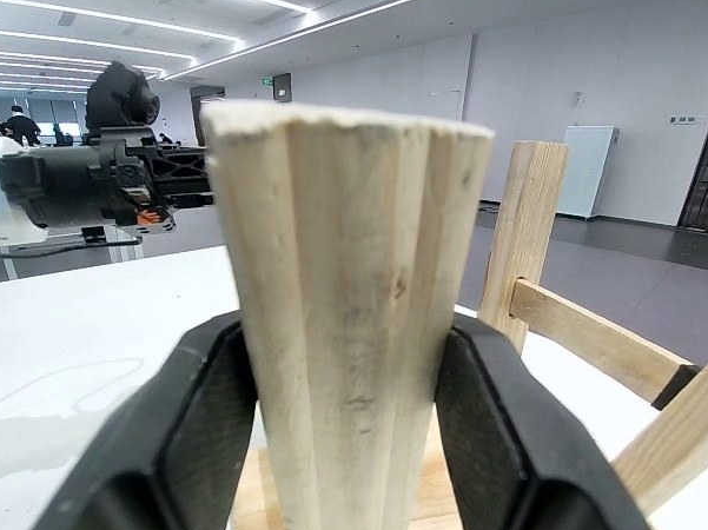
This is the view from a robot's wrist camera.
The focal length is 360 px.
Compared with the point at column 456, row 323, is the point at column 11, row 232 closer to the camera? No.
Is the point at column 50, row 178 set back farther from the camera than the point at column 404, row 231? Yes.
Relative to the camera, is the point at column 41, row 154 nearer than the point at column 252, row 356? No.
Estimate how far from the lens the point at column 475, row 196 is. About 7.1 cm.
